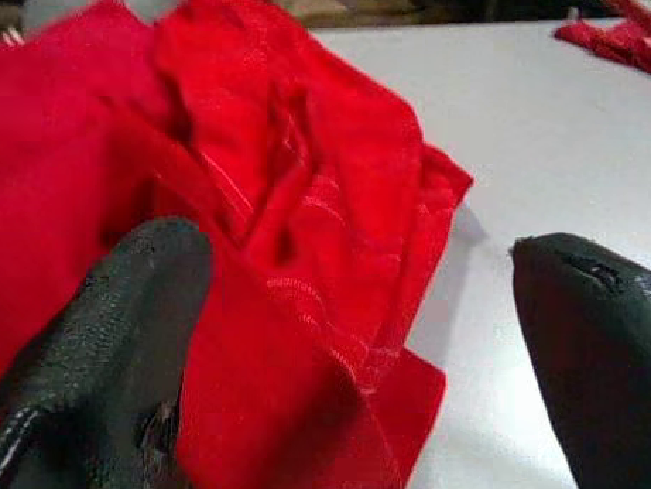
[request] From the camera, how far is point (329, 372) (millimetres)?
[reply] Point (329, 372) has a depth from the camera of 141 millimeters.
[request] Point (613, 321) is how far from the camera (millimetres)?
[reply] Point (613, 321) appears at a camera distance of 73 millimeters.
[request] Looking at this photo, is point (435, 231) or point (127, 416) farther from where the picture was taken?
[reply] Seen from the camera, of point (435, 231) and point (127, 416) the further one is point (435, 231).
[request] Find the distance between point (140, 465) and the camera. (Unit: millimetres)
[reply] From the look of it, point (140, 465) is 71 millimeters from the camera.
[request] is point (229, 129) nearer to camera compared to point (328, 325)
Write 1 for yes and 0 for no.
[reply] 0
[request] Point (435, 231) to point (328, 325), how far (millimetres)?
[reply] Between point (435, 231) and point (328, 325), the distance is 106 millimeters.
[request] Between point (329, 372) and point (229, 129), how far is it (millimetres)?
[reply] The actual distance between point (229, 129) and point (329, 372) is close to 165 millimeters.
